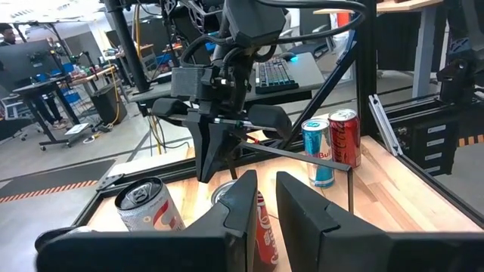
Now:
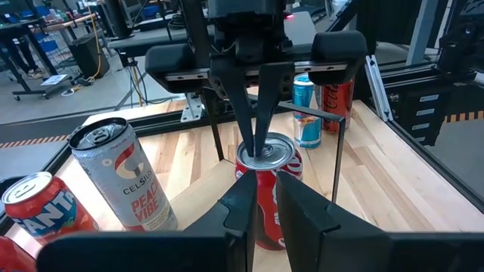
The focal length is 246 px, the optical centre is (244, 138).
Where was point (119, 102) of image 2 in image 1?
[137, 145]
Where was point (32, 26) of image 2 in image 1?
[59, 82]
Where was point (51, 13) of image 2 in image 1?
[75, 69]
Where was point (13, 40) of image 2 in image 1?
[43, 96]
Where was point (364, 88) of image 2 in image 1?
[371, 125]
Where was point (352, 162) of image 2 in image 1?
[367, 199]
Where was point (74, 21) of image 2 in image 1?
[96, 74]
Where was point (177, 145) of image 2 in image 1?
[198, 190]
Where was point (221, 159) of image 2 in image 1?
hidden
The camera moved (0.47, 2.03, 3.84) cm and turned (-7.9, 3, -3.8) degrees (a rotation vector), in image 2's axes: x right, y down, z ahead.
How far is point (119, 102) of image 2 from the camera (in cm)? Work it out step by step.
Match in image 1: (137, 145)
Lens distortion: small
Without the rotation = (137, 145) rotated by (7.9, -3, 3.8) degrees = (121, 103)
Parallax in x = 121 - 119 = 2 px, too small to triangulate
Estimated depth ≈ 296.9 cm
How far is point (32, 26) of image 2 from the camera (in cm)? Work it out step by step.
Match in image 1: (59, 82)
Lens distortion: small
Without the rotation = (59, 82) rotated by (7.9, -3, 3.8) degrees = (34, 28)
Parallax in x = 34 - 32 = 2 px, too small to triangulate
Estimated depth ≈ 328.6 cm
